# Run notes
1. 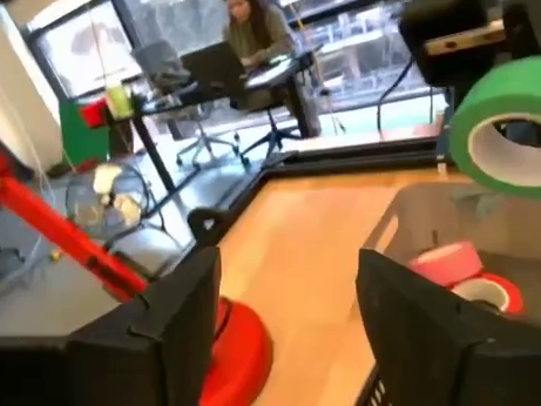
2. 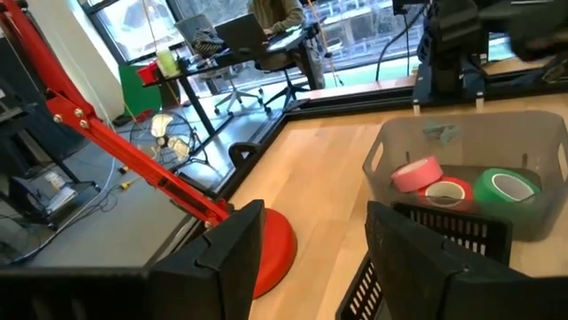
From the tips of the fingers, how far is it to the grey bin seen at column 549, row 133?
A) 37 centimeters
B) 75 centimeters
A
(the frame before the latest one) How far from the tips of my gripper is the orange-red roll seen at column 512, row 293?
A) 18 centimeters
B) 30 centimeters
B
